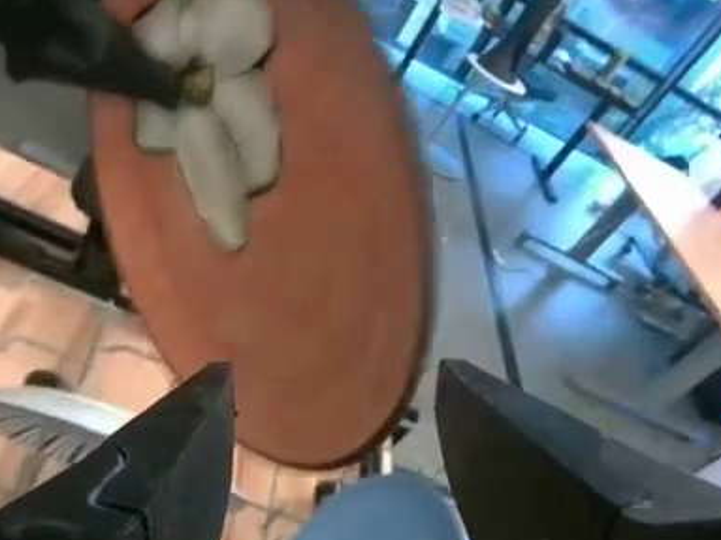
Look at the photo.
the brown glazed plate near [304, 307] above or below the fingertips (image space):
above
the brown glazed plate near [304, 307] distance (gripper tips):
117 mm
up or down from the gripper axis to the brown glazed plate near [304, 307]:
down
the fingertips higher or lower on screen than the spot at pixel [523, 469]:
higher
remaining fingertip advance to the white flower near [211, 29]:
152 mm
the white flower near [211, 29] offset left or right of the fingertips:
42 mm to the left
